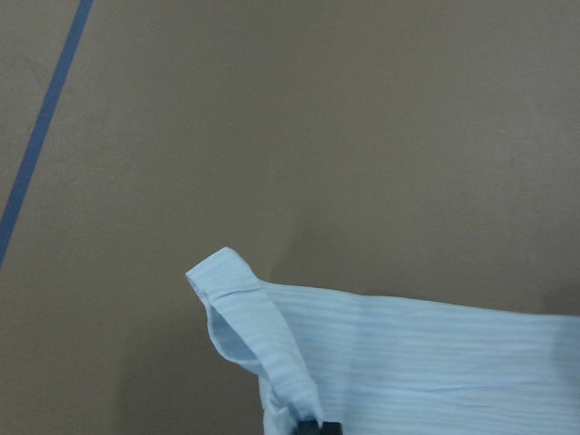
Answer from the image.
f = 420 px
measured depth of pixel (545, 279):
250mm
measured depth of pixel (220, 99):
293mm
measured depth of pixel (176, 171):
274mm
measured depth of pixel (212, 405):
227mm
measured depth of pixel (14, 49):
307mm
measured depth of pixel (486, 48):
310mm
